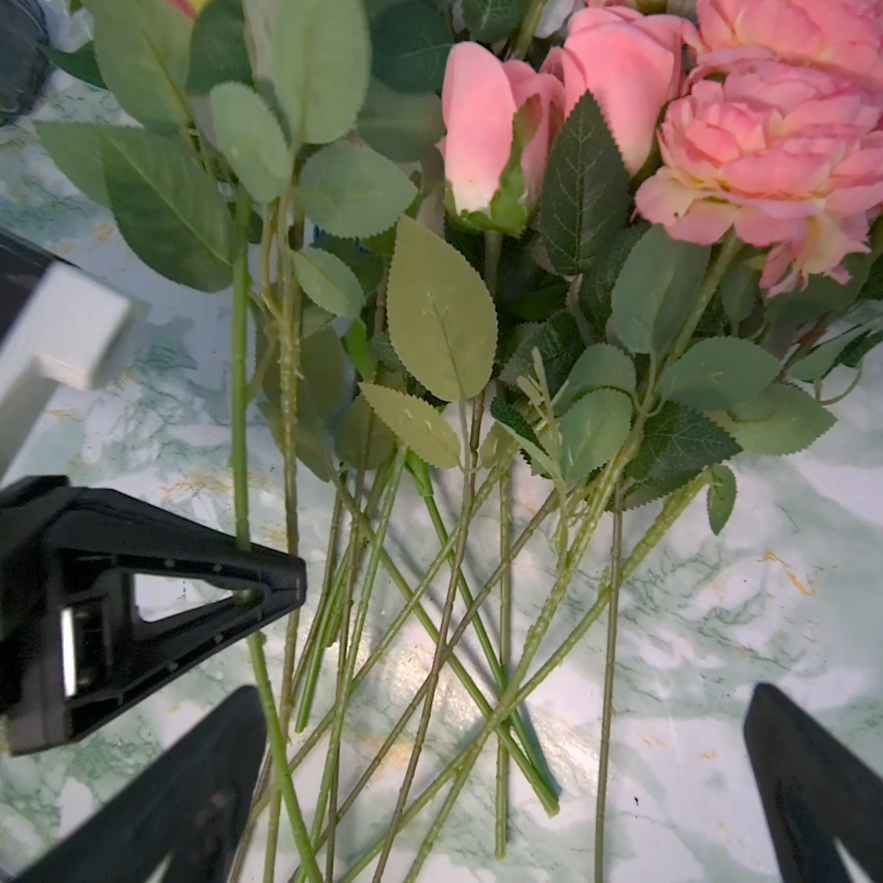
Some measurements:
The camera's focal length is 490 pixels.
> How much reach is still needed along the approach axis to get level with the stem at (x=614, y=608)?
About 11.2 cm
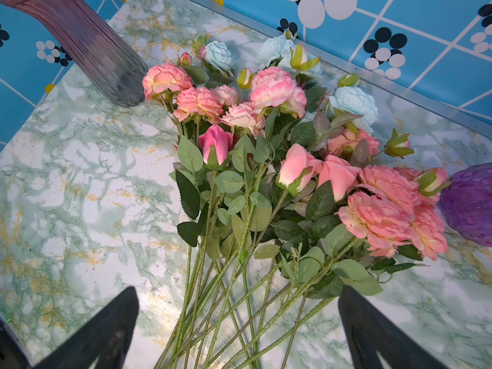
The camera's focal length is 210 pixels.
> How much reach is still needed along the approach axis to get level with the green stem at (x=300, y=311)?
About 12.1 cm
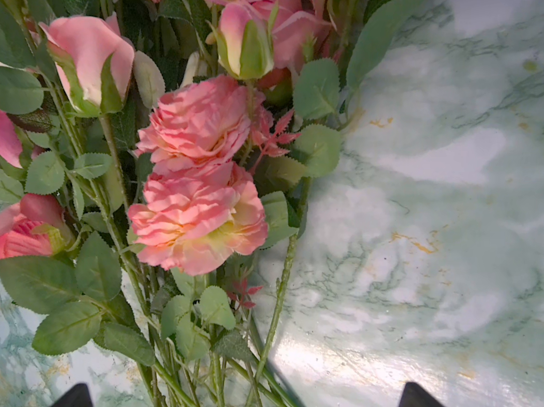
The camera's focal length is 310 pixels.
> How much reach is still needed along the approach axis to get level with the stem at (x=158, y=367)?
About 11.8 cm
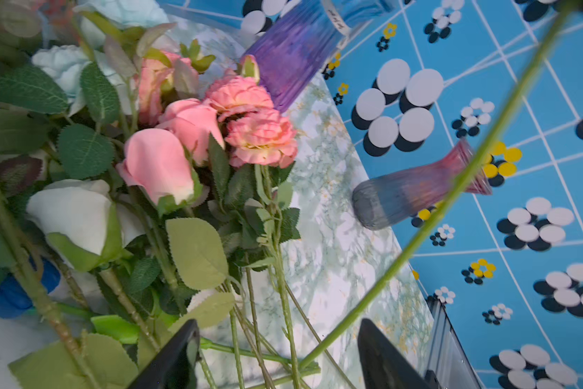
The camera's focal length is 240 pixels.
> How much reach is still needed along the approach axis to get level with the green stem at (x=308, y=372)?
About 10.8 cm
